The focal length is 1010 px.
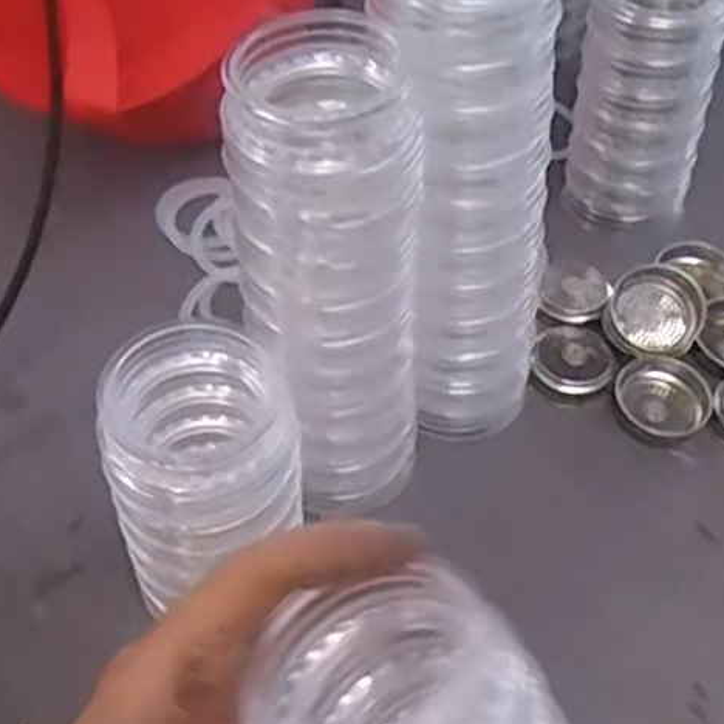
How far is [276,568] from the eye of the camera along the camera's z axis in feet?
0.757

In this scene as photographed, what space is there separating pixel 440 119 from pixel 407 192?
5.3 centimetres

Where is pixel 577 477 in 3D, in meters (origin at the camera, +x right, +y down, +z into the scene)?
(0.100, 0.054, 0.466)

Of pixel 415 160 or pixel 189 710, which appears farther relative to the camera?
pixel 415 160

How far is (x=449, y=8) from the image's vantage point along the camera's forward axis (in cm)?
35.0

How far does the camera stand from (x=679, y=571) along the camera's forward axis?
1.442 ft

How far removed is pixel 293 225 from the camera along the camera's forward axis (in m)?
0.342

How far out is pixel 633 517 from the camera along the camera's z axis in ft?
1.493

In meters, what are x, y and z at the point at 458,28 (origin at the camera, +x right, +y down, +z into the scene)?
(0.034, -0.116, 0.353)

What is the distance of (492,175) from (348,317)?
0.082 metres

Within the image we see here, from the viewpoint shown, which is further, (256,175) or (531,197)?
(531,197)

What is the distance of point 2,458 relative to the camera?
0.474 metres

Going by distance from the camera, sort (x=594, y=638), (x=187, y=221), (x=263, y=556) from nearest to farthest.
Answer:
(x=263, y=556), (x=594, y=638), (x=187, y=221)

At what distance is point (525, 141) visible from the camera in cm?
38.4

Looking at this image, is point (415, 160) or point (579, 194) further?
point (579, 194)

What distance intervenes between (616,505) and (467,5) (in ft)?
0.763

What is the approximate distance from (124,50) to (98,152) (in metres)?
0.052

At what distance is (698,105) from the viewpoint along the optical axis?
53.0cm

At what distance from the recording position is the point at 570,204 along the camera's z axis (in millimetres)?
597

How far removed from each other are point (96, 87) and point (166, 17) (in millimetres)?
55

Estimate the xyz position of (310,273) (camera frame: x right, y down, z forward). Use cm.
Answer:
(-1.9, -3.2, 36.1)

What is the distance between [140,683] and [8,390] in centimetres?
28.5

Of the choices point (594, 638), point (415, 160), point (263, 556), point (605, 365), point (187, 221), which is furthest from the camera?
point (187, 221)
